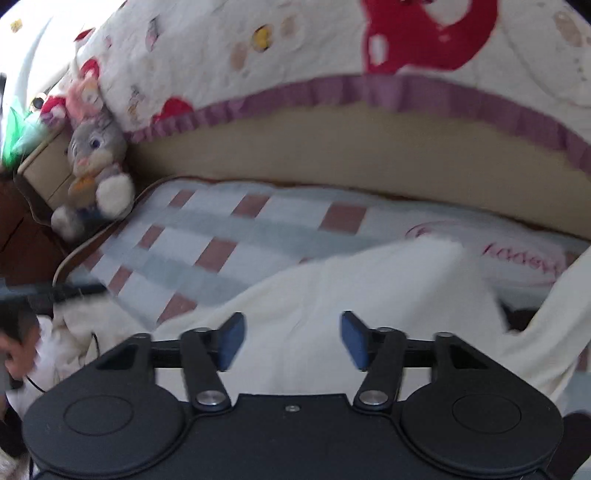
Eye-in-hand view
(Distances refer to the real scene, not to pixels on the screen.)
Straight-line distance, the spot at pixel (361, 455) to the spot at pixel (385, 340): 4.9 centimetres.
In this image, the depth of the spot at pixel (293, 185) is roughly 55.7 centimetres.
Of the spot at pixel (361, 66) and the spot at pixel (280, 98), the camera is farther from the spot at pixel (280, 98).
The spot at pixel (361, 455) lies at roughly 4.1 centimetres from the camera.
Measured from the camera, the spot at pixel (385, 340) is 8.5 centimetres away.
